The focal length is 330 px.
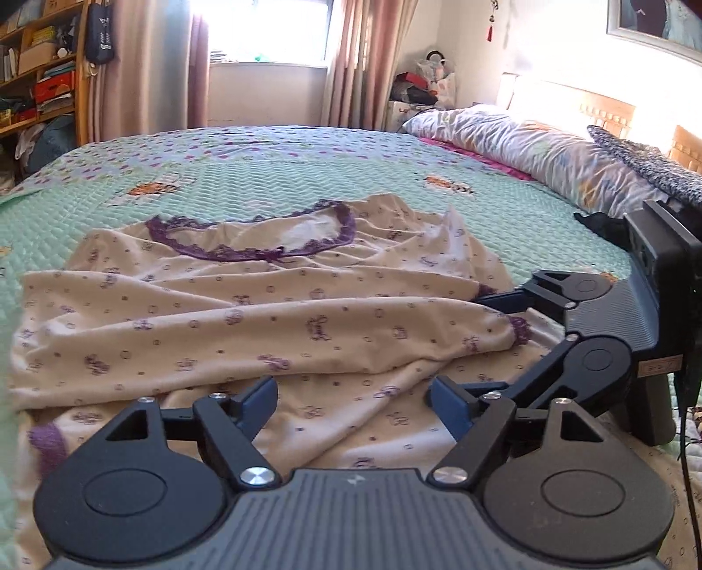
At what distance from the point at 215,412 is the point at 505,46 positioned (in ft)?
7.734

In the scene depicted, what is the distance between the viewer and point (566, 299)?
0.200m

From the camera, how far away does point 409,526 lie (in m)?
0.044

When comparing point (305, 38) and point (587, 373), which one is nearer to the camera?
point (587, 373)

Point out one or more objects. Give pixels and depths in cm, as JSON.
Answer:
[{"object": "green quilted bed", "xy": [307, 176], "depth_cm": 54.5}]

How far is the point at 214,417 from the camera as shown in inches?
3.20

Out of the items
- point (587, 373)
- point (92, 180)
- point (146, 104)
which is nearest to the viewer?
point (587, 373)

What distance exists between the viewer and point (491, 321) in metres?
0.230

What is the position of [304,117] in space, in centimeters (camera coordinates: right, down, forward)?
(-36.9, -134.1, 207.9)

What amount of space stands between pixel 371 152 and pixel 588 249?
67.7cm

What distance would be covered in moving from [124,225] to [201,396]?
28.3 centimetres

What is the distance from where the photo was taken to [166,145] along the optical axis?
0.828m

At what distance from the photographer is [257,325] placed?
187 mm

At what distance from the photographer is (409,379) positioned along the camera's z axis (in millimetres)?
187

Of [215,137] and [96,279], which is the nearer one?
[96,279]

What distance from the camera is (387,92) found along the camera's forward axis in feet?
6.477

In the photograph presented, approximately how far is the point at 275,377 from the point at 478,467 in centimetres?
13.4

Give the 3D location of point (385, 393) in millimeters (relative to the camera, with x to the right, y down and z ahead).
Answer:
(16, 49, 175)
